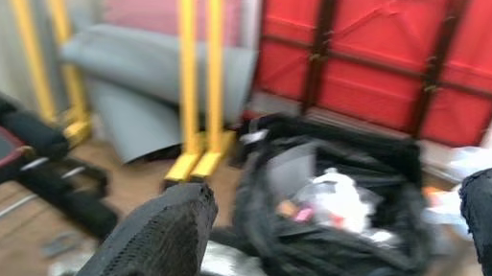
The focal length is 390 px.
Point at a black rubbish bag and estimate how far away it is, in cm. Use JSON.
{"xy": [330, 265], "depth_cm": 91.1}
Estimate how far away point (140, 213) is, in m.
0.079
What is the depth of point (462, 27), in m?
1.146
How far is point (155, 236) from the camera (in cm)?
7.2
